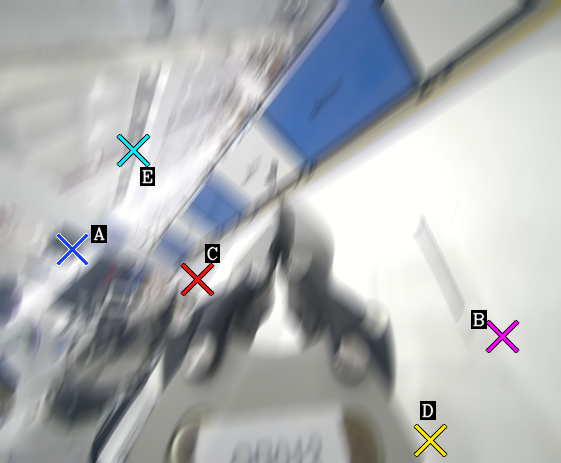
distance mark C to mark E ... 6.22 metres
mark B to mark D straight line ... 0.09 metres
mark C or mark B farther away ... mark C
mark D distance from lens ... 0.14 metres
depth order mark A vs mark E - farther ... mark E
